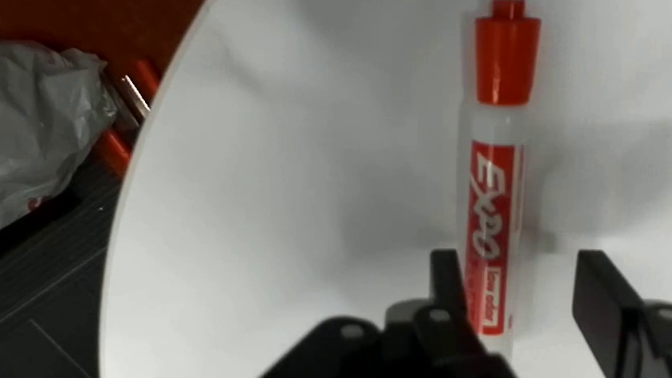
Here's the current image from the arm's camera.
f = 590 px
the red marker at (x=492, y=207) distance from the spot at (x=97, y=133): 35.6 inches
the spot at (x=267, y=82) distance from the spot at (x=143, y=200): 2.3 inches
the spot at (x=130, y=180) distance from the spot at (x=418, y=278): 4.1 inches
the spot at (x=281, y=157) distance from the spot at (x=508, y=343): 4.0 inches
estimated depth of the red marker at (x=492, y=207): 7.1 inches
the spot at (x=508, y=343) depth from viewpoint: 7.9 inches
proximity winner the spot at (x=97, y=133) vs the spot at (x=130, y=180): the spot at (x=130, y=180)
the spot at (x=281, y=157) z-depth: 7.9 inches
